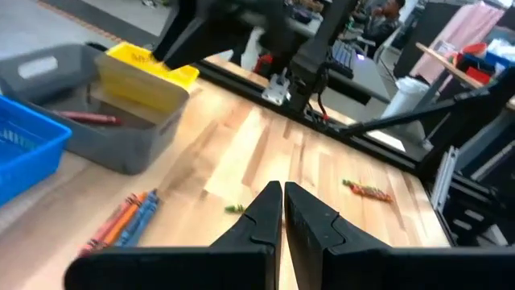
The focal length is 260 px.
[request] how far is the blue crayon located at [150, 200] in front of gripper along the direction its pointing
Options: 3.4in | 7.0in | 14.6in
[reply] 7.0in
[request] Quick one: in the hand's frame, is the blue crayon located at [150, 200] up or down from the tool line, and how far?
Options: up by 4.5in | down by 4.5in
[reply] down by 4.5in
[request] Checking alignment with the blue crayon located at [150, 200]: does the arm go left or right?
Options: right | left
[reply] left
